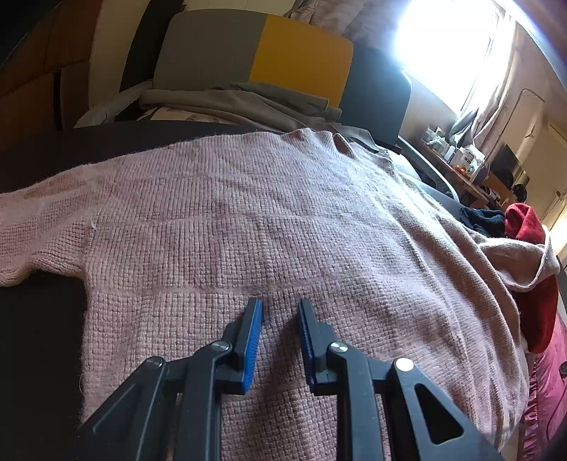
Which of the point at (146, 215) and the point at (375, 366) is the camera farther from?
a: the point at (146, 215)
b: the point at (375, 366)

a

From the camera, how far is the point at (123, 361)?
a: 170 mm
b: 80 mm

b

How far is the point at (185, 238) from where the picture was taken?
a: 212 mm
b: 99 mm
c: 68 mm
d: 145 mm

d

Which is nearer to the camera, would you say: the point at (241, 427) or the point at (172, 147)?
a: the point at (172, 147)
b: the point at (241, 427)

b

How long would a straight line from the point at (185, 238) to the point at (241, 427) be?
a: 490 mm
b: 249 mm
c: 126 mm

c

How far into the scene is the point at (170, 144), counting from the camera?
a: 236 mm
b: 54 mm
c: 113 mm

a

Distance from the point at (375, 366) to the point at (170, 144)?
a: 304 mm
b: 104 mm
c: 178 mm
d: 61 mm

a

